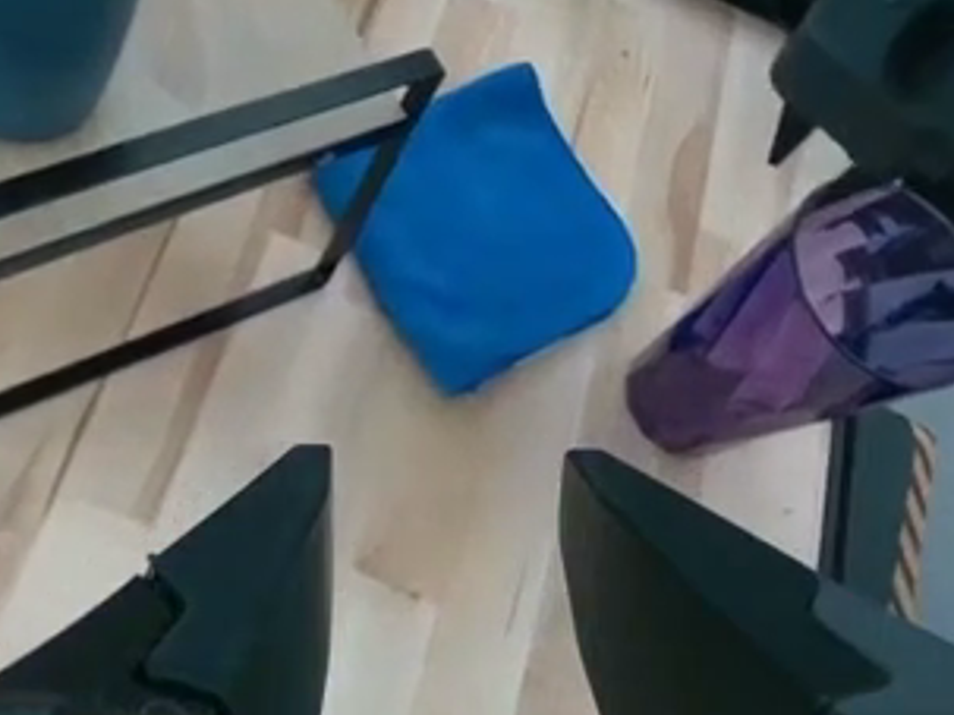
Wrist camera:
Width across the purple tumbler, please. Report lengths in mm. Digits only.

76

Depth of the purple tumbler from the viewer? Report lengths in mm. Digits only.

390

Length of the purple tumbler? Report lengths in mm. Digits only.

145

